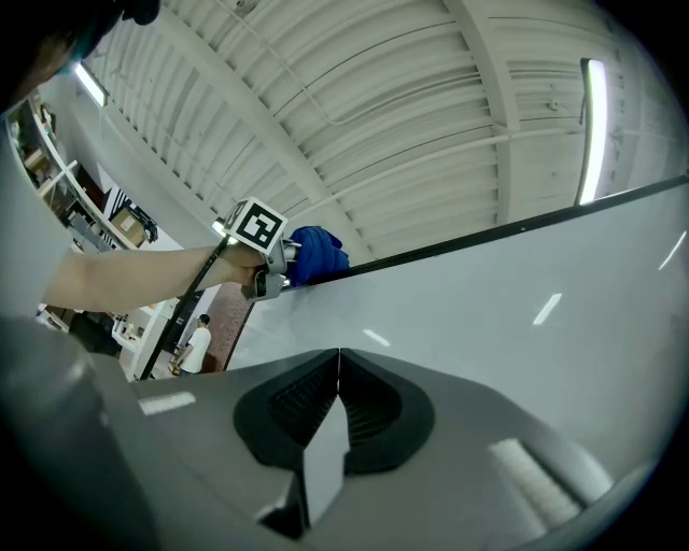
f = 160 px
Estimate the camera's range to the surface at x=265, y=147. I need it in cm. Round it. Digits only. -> 118
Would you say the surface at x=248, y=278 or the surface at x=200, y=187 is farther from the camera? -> surface at x=200, y=187
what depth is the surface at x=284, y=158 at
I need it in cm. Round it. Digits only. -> 108
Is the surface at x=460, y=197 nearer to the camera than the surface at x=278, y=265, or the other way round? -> surface at x=278, y=265
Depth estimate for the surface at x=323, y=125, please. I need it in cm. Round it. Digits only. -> 99
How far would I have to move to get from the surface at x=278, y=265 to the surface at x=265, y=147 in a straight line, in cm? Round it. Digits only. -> 157
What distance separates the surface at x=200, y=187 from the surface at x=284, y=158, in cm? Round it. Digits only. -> 142
